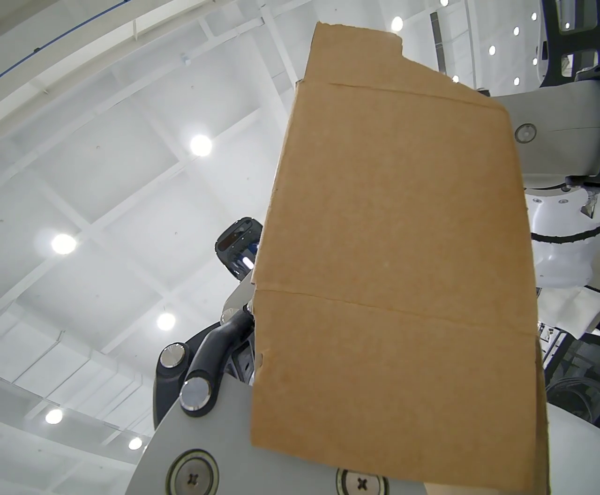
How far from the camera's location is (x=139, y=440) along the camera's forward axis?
11.269 feet
